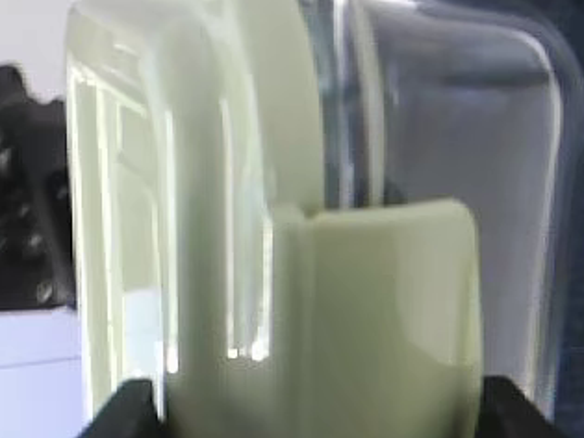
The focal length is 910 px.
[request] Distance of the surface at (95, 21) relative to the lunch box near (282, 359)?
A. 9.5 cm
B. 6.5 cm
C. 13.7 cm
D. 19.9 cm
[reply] B. 6.5 cm
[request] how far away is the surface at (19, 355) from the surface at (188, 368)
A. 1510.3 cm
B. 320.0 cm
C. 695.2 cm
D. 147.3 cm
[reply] D. 147.3 cm
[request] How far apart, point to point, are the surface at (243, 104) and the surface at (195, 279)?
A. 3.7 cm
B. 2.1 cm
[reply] B. 2.1 cm
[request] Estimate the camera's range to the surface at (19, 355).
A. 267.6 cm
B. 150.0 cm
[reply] B. 150.0 cm
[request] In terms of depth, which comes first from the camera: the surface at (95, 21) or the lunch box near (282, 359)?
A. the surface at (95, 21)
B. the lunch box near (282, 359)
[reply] B. the lunch box near (282, 359)
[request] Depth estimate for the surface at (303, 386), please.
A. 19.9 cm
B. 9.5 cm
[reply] B. 9.5 cm
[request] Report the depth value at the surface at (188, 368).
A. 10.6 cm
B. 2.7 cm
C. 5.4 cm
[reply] A. 10.6 cm
